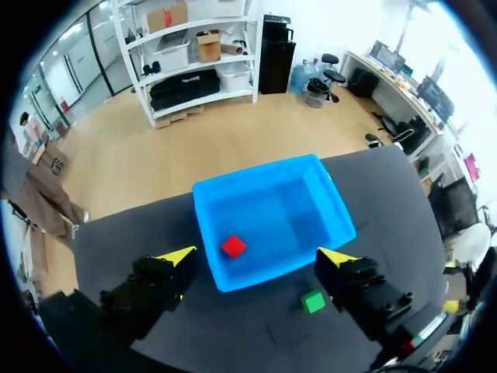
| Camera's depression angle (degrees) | 62 degrees |
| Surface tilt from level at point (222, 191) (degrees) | 85 degrees |
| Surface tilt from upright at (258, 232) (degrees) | 88 degrees |
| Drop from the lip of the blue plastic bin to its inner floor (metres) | 0.07 meters |
